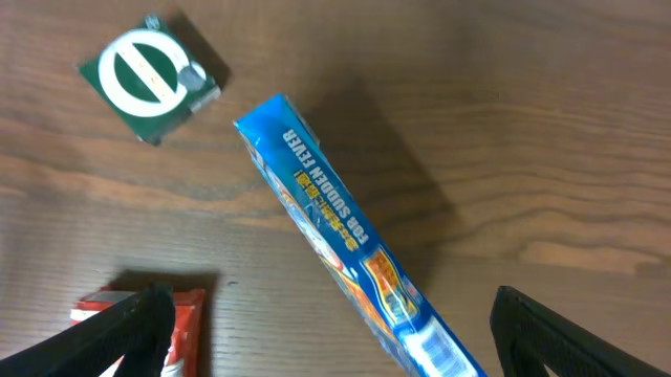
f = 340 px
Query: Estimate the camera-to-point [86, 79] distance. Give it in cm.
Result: 21.7
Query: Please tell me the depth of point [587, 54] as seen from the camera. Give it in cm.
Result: 28.3
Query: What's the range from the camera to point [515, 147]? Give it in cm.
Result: 27.1
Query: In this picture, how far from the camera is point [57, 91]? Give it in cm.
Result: 23.8
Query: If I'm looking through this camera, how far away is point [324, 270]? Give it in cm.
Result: 25.0
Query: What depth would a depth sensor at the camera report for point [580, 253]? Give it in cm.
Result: 27.0
